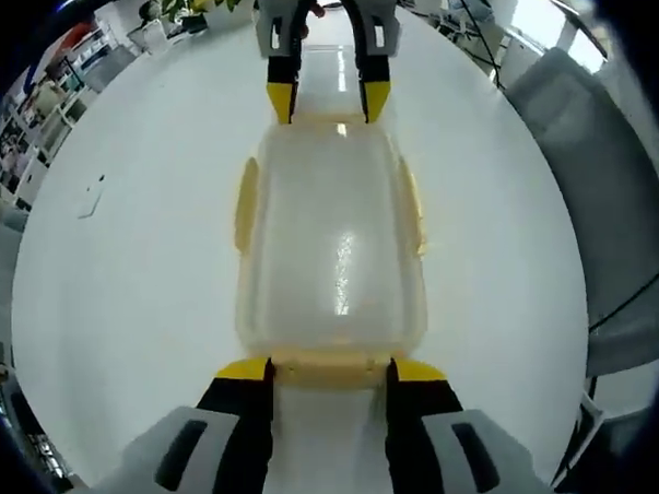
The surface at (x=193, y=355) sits 12.1 centimeters from the camera.
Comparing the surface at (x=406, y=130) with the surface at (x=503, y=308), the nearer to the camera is the surface at (x=503, y=308).
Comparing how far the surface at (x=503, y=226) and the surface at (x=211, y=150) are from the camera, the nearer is the surface at (x=503, y=226).
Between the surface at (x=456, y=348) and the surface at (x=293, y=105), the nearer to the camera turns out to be the surface at (x=456, y=348).
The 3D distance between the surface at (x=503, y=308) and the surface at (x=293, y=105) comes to 22.3 centimeters.
